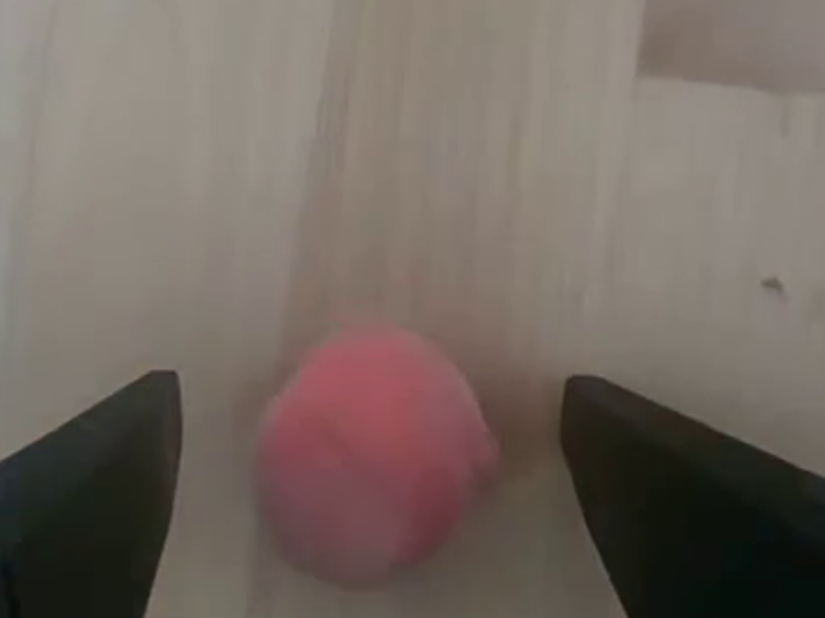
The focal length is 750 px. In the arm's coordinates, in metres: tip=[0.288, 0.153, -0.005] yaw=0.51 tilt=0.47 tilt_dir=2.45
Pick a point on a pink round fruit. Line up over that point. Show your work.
Pink round fruit: pixel (378, 453)
Where the gripper would land: (385, 417)
Offset right in the picture ≈ 0.001 m
Offset up in the picture ≈ -0.002 m
Picture right, in the arm's axes = (cos(yaw), sin(yaw)) = (cos(0.51), sin(0.51)) = (0.873, 0.488)
Picture up, in the arm's axes = (-sin(yaw), cos(yaw)) = (-0.488, 0.873)
Move = offset right × picture right + offset up × picture up = 0.001 × (0.873, 0.488) + (-0.002) × (-0.488, 0.873) = (0.002, -0.001) m
New position = tip + move = (0.288, 0.153) + (0.002, -0.001) = (0.290, 0.152) m
Length of the move = √(0.002² + (-0.001)²) = 0.002 m
Lined up before the move (within 0.02 m)? 0.002 < 0.02, so yes
